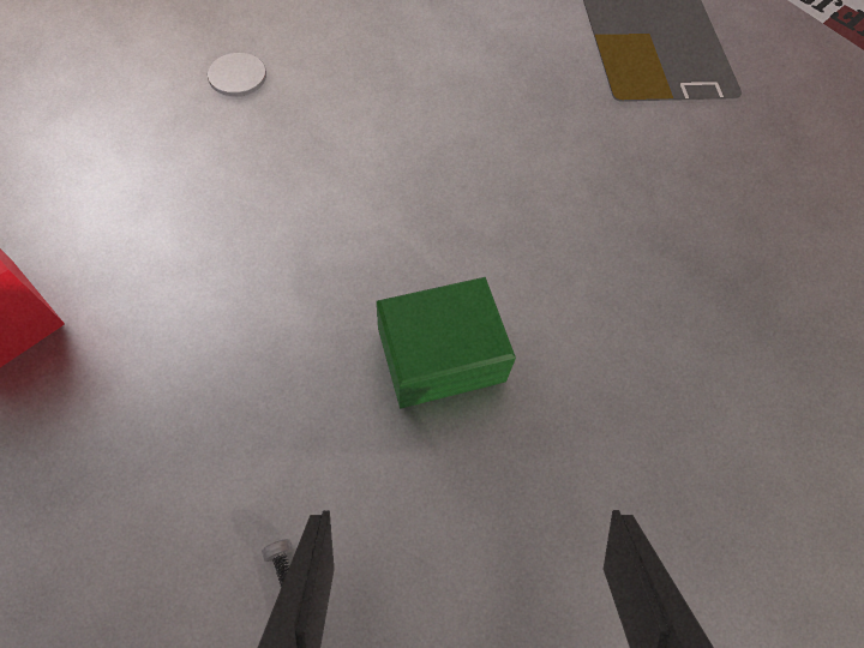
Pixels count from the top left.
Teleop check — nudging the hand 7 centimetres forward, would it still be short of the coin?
yes

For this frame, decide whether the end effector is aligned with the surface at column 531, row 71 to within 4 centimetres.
no

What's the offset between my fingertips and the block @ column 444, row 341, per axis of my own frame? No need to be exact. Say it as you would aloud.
left zero centimetres, up three centimetres, forward five centimetres

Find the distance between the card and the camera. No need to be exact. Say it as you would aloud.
twenty-six centimetres

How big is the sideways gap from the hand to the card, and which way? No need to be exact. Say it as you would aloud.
right nine centimetres

